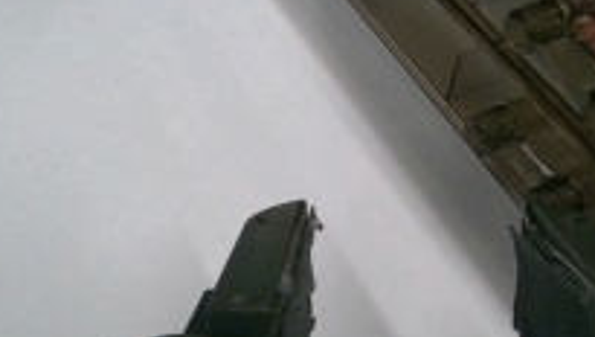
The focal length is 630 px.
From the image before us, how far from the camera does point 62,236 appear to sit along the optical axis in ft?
0.542

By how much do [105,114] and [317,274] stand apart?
3.10 inches

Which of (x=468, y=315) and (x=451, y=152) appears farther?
(x=451, y=152)

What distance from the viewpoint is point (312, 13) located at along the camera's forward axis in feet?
0.698

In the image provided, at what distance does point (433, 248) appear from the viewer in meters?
0.161

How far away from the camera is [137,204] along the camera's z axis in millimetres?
170

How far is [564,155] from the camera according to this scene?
14.5 centimetres

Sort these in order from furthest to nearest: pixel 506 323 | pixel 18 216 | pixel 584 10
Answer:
pixel 18 216, pixel 506 323, pixel 584 10

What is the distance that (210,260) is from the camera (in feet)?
0.525

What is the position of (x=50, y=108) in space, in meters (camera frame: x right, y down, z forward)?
(-0.070, -0.017, 0.190)

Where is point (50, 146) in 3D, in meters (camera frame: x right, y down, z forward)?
(-0.067, -0.006, 0.182)

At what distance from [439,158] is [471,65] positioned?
1.09 inches

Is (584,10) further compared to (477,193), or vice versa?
(477,193)

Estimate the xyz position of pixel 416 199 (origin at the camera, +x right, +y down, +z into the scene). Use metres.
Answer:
(0.033, 0.008, 0.170)

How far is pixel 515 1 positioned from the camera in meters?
0.142

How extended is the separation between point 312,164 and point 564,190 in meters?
0.068

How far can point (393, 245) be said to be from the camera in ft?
0.532

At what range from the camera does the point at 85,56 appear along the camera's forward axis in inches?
7.93

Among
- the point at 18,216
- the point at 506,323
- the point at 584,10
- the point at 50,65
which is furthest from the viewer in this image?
the point at 50,65

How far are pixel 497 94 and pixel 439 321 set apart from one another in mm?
60

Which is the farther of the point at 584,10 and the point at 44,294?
the point at 44,294

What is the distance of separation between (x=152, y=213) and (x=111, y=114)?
3.7cm
